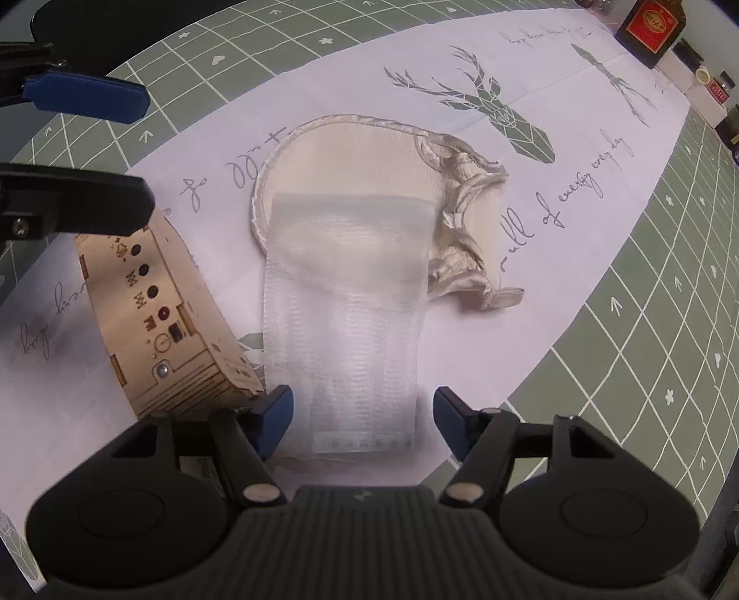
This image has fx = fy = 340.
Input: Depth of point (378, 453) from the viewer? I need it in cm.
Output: The depth is 17.5 centimetres.
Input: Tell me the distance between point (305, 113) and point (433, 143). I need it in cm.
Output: ~9.9 centimetres
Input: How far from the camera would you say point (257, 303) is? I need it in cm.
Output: Looks like 19.1 centimetres.
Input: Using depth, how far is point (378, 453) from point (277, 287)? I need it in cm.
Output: About 10.6 centimetres, straight-line.
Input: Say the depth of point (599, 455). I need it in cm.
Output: 6.5 centimetres.
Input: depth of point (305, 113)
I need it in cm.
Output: Close to 22.9 centimetres.
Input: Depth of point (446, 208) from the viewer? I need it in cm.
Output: Maybe 19.4 centimetres.
